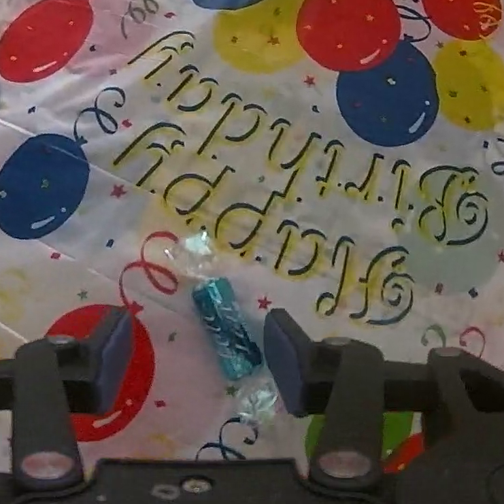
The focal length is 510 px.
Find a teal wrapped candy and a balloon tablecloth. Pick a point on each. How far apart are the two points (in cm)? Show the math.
Teal wrapped candy: pixel (224, 330), depth ~ 16.6 cm
Balloon tablecloth: pixel (345, 160), depth ~ 18.4 cm
Gap across the image ~ 7.5 cm
Depth gap = 18.4 - 16.6 = 1.8 cm
Straight-line distance = sqrt(gap across the image**2 + depth gap**2) = sqrt(7.5**2 + 1.8**2) = 7.7 cm
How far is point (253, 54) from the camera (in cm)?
20.1
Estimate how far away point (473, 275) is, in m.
0.17
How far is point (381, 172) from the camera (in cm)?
18.1
